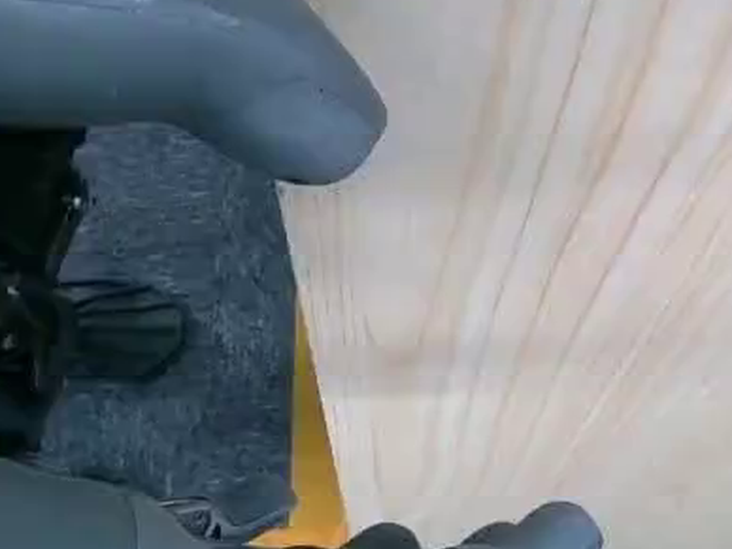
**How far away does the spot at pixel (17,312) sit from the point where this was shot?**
34.4 centimeters

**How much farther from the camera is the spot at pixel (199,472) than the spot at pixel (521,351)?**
45.6 centimeters

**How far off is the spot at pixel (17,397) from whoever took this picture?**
34.9 centimeters

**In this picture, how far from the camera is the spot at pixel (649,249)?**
20.4 centimeters

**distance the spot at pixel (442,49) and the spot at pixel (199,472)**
63.3 centimeters

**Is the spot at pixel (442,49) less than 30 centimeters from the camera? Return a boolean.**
true

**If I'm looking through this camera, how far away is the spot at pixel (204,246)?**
82.5 centimeters

